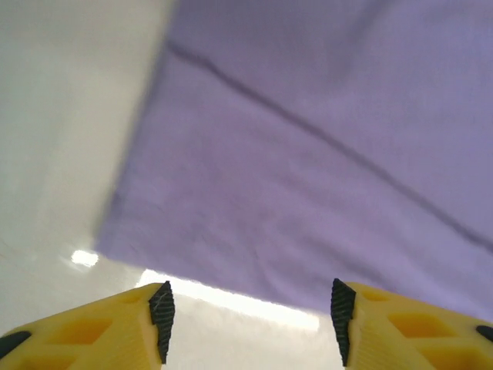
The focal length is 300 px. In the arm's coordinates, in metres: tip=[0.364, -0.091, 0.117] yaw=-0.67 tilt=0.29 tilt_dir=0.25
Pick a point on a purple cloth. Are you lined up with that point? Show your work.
Purple cloth: at (312, 148)
Where the gripper would land: (223, 207)
Offset right in the picture ≈ 0.055 m
Offset up in the picture ≈ 0.035 m
Picture right, in the arm's axes = (cos(yaw), sin(yaw)) = (cos(-0.67), sin(-0.67)) = (0.784, -0.621)
Picture up, in the arm's axes = (-sin(yaw), cos(yaw)) = (0.621, 0.784)
Move = offset right × picture right + offset up × picture up = 0.055 × (0.784, -0.621) + 0.035 × (0.621, 0.784) = (0.065, -0.007) m
Goal = tip + move = (0.364, -0.091) + (0.065, -0.007) = (0.429, -0.098) m
Distance to move = √(0.065² + (-0.007)²) = 0.065 m
Lined up (within 0.02 m)? 0.065 ≥ 0.02, so no
